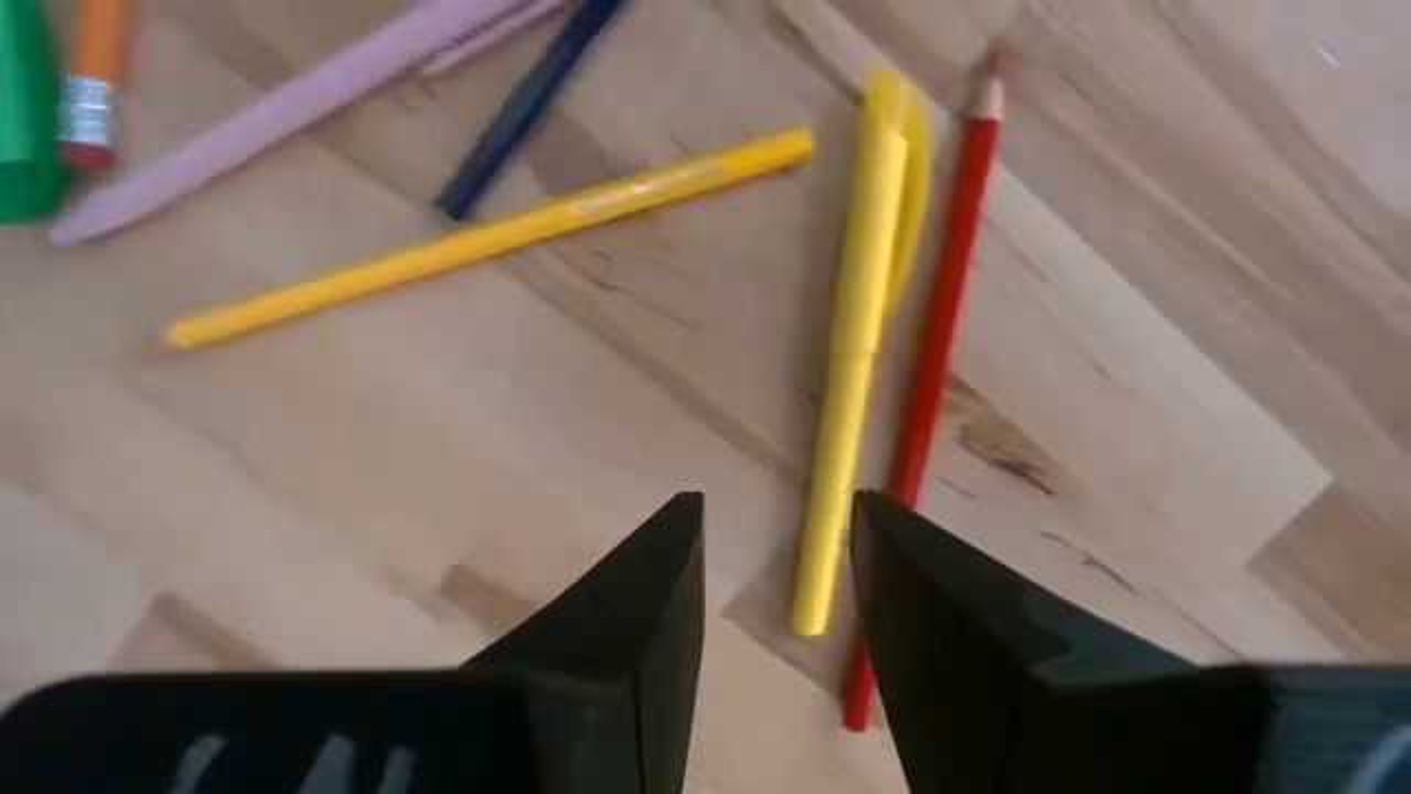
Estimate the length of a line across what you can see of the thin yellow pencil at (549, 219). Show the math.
Real size: about 16.2 cm
Endpoints: (164, 337), (812, 140)
Apparent size = sqrt((812 - 164)^2 + (337 - 140)^2) = 677 px
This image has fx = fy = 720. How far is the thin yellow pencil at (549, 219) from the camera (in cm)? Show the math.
Depth = focal length * real size / apparent size = 720 * 16.2 / 677 = 17.2 cm
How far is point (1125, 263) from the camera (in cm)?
17.4
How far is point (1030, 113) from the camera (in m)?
0.166
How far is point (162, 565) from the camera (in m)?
0.185
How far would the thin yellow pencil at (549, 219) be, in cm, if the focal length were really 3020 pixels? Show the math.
Depth = focal length * real size / apparent size = 3020 * 16.2 / 677 = 72.3 cm
